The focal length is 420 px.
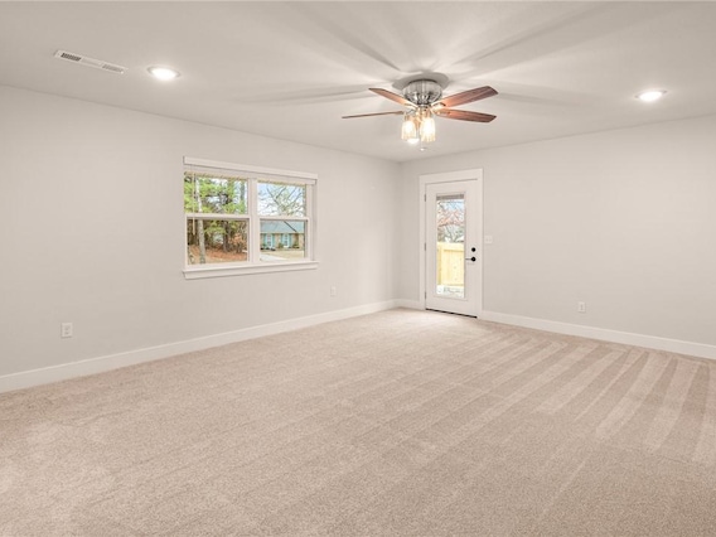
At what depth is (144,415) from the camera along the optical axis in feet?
9.71

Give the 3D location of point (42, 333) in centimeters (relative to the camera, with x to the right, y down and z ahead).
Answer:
(-265, 55, 362)

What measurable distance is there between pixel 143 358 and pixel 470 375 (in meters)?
3.13

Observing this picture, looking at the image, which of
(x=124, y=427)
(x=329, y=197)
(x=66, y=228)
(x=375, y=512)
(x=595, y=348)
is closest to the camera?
(x=375, y=512)

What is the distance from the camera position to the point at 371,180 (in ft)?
21.2

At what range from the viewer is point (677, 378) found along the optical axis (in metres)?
3.56

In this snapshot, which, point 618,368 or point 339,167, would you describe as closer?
point 618,368

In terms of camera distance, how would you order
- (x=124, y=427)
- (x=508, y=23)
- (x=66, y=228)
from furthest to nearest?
(x=66, y=228) → (x=124, y=427) → (x=508, y=23)

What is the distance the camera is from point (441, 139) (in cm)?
520

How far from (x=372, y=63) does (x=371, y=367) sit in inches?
101

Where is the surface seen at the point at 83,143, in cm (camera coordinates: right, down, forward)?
(-241, -110, 378)

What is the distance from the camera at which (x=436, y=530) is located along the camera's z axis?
178 centimetres

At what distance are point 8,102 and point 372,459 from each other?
3.85 meters

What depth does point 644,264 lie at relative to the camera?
4541mm

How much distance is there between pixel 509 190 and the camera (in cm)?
561

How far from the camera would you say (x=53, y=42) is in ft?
8.64

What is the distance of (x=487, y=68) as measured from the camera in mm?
2949

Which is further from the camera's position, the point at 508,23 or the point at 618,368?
the point at 618,368

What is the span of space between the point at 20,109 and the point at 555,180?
17.9 ft

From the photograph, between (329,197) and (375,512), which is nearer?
(375,512)

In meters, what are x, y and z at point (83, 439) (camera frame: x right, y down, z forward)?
(-1.67, 1.04, 2.63)

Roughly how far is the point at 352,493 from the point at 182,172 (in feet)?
11.9

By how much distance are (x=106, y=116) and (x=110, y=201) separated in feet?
2.49
